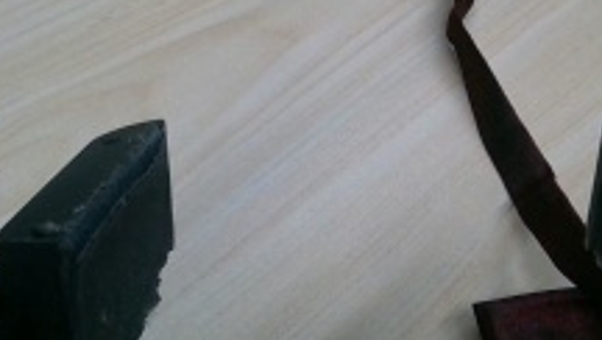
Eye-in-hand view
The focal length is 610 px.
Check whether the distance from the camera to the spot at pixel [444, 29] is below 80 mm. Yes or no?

no

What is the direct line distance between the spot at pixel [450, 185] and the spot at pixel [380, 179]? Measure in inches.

0.8 in

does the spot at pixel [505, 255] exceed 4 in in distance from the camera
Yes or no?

yes

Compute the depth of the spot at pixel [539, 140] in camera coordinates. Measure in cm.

19.1 cm

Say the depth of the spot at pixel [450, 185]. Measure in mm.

181 mm

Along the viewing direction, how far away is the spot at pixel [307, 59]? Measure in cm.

20.2 cm

